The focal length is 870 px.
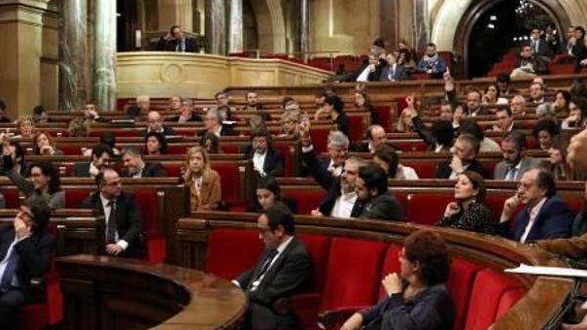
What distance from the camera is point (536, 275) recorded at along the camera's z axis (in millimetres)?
2377

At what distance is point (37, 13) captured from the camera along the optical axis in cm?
1311

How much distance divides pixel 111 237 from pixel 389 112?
21.4ft

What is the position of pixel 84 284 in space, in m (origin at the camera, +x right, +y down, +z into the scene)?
(-0.89, 0.51, 3.71)

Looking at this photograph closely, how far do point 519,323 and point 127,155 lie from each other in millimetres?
5337

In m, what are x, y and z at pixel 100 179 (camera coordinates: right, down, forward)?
(-1.28, 0.09, 5.79)

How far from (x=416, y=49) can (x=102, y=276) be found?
1636cm

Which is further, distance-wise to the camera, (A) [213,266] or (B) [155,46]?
(B) [155,46]

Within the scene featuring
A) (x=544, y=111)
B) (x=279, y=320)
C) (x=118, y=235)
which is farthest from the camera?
(x=544, y=111)

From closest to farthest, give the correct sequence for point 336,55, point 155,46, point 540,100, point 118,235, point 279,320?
point 279,320 < point 118,235 < point 540,100 < point 155,46 < point 336,55

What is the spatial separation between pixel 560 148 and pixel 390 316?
8.64 ft

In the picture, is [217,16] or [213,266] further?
[217,16]

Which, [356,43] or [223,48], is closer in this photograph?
[223,48]

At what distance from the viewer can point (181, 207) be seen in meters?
6.04

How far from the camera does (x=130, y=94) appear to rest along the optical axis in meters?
14.5

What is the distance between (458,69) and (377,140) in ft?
41.7

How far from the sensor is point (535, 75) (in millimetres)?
12944

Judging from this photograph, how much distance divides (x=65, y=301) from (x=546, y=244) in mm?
2082

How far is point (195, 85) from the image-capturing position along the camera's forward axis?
1467cm

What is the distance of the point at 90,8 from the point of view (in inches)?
527

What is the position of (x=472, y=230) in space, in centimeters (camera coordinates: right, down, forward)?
(87, 32, 418)

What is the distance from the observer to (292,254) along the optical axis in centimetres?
402

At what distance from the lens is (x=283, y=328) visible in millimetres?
3874
